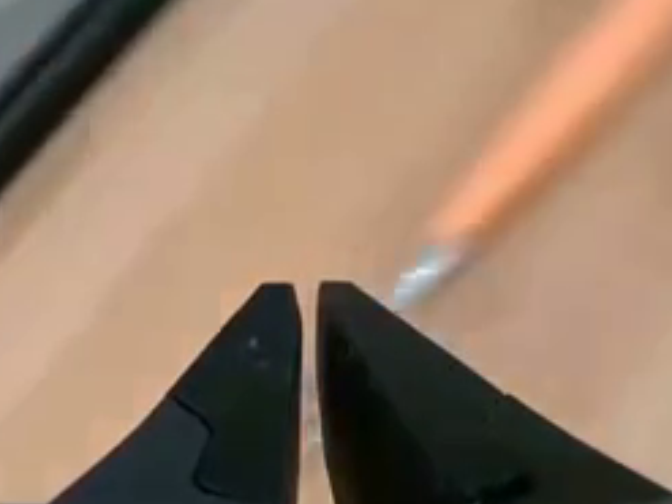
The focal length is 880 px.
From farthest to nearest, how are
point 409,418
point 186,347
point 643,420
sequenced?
point 186,347
point 643,420
point 409,418

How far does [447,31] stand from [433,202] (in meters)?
0.062

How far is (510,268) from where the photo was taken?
0.875 feet

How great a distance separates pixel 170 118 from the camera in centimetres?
31.8

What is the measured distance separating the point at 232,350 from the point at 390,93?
0.222 m

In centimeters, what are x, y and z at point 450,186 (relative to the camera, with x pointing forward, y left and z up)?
(28.0, -3.5, 2.1)

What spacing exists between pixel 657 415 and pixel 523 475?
193mm

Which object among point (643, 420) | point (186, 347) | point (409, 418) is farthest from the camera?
point (186, 347)

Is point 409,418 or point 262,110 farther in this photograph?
point 262,110

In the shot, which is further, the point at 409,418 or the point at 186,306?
the point at 186,306

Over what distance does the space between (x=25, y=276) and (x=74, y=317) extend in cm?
2.8

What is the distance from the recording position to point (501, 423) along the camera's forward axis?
0.236 feet

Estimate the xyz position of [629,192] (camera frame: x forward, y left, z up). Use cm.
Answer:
(26.5, -8.4, 1.8)

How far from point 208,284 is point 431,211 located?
7.6 centimetres

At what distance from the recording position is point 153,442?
6.6 cm

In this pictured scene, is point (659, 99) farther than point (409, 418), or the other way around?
point (659, 99)

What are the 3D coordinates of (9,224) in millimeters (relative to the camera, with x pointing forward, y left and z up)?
(321, 123, 10)

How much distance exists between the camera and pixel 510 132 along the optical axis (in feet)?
0.922

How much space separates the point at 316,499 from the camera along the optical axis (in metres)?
0.259

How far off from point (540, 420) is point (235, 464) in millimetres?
25

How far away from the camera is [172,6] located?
1.095ft

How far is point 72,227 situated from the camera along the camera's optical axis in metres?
0.314

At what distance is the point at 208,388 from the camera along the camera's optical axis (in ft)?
0.249
